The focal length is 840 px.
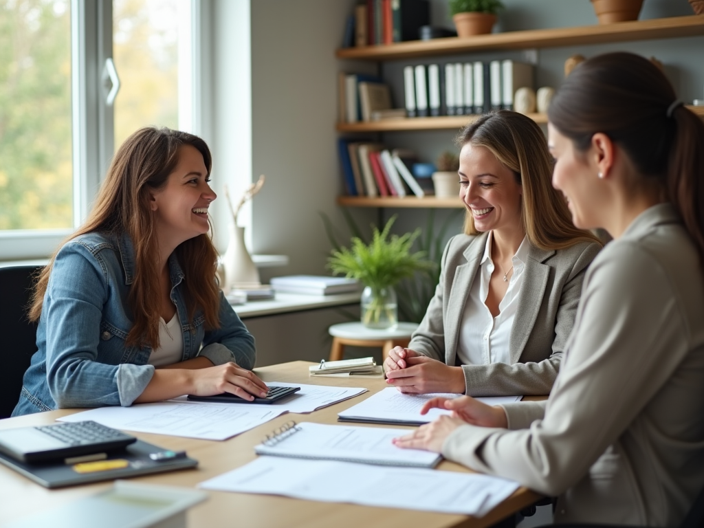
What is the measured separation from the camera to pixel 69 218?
3.43 m

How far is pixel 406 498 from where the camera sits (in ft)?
3.83

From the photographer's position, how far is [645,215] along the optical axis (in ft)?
4.17

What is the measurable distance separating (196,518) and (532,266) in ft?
3.88

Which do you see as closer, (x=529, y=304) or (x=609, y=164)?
(x=609, y=164)

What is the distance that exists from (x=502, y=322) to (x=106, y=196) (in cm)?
105

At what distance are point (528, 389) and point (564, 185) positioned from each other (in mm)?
647

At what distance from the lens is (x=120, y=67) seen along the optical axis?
354 centimetres

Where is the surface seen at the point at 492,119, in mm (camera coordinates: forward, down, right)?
(2141, -368, 359)

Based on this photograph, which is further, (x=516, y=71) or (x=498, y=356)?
(x=516, y=71)

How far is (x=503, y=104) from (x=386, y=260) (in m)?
1.02

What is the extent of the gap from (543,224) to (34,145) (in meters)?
2.13

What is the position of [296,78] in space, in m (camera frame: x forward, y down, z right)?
(4.05, -0.90, -0.27)

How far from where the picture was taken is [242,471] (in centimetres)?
129

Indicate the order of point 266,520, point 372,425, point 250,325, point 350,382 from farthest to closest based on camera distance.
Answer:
point 250,325 → point 350,382 → point 372,425 → point 266,520

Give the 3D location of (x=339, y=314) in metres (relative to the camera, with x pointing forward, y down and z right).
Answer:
(3.96, 0.24, -0.06)

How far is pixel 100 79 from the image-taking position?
3428 millimetres

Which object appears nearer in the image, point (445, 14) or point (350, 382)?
point (350, 382)

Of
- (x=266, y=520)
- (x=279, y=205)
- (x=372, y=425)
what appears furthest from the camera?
(x=279, y=205)

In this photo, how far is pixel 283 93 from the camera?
13.1 ft

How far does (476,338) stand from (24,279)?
1150mm

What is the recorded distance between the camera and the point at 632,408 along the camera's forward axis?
1.19 meters

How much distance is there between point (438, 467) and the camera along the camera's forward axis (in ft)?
4.29
